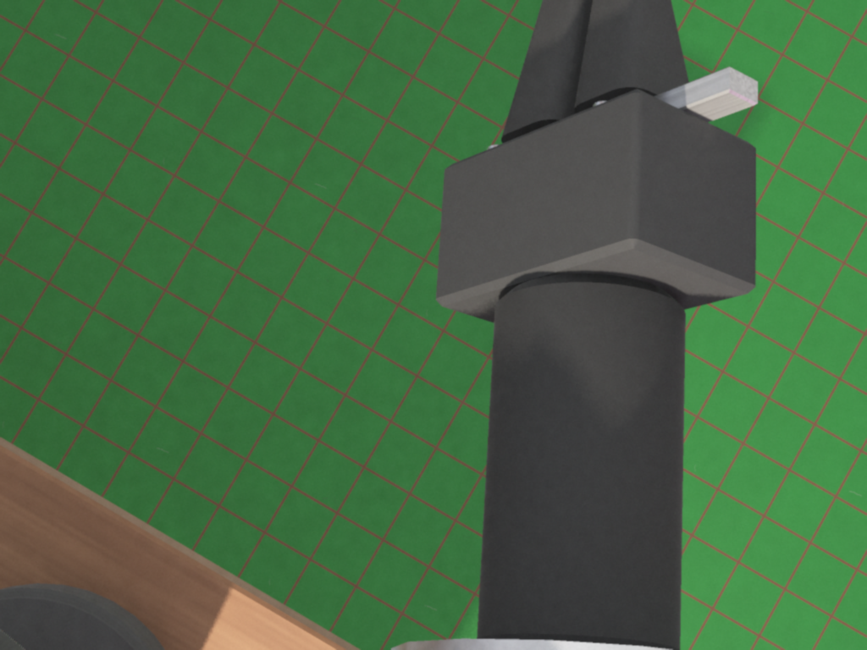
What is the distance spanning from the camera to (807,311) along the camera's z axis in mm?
1596

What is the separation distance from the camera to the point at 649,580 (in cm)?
30.4

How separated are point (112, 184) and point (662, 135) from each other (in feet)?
4.434

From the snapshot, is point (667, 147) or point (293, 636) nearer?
point (667, 147)

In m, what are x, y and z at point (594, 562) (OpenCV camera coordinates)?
(0.032, 0.047, 0.301)

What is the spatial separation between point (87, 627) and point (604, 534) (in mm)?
384

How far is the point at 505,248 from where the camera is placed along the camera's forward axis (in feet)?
1.098

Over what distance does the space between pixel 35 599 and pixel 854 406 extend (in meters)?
1.127

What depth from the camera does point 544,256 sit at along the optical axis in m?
0.324

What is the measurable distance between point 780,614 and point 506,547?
4.344 ft

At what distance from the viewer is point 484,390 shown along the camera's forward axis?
1.587 metres

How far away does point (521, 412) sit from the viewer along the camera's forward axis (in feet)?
1.037

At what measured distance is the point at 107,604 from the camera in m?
0.650

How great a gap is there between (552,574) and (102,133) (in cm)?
138.6

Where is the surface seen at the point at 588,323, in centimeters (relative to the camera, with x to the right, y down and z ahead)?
(3.2, 0.0, 31.6)

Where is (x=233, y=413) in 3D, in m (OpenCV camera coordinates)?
(-0.207, 0.092, 1.583)

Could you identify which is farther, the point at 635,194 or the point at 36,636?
the point at 36,636

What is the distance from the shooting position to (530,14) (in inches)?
64.08

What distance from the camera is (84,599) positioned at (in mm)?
638
